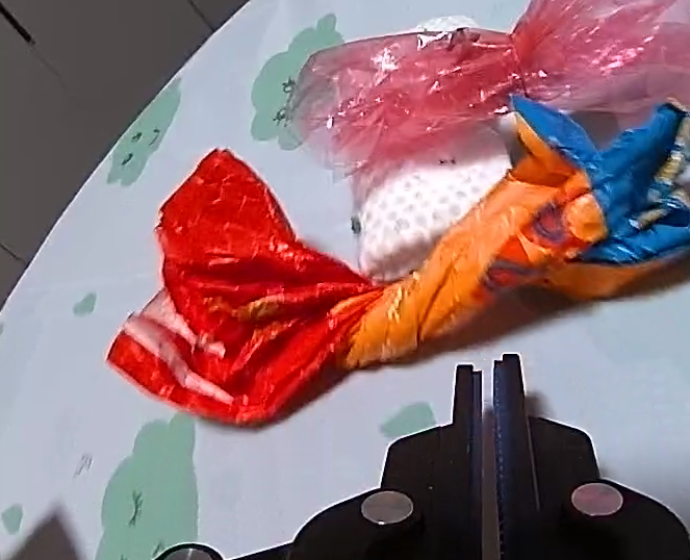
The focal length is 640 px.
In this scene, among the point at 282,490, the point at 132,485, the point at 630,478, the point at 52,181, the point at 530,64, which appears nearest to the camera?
the point at 630,478

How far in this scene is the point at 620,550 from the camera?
2.59 inches

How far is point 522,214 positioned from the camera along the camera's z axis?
12.8 centimetres

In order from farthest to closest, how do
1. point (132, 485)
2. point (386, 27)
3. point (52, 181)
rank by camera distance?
point (52, 181) > point (386, 27) > point (132, 485)

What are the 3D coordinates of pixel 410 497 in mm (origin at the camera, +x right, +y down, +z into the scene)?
(8, 30, 85)

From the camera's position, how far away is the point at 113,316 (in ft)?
0.775

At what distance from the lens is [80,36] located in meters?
1.345

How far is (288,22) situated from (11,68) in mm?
1211

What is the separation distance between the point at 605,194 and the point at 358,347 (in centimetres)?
7.0

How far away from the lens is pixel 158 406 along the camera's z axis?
0.660 ft

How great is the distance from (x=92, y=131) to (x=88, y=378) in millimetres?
1327

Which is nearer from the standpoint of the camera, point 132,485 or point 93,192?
point 132,485

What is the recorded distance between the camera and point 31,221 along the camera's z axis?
1281 millimetres

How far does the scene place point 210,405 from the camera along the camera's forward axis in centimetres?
16.8

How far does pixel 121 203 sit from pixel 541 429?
23.2 cm

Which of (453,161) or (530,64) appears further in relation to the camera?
(453,161)

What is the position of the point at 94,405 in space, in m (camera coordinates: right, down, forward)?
(-0.091, 0.046, 0.217)

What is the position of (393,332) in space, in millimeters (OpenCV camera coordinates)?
(11, 12, 149)

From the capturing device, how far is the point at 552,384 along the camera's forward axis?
13.4cm

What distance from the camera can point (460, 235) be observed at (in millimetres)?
138

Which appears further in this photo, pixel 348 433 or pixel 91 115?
pixel 91 115

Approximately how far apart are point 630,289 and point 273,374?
0.091m

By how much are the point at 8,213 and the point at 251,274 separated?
1.282 metres
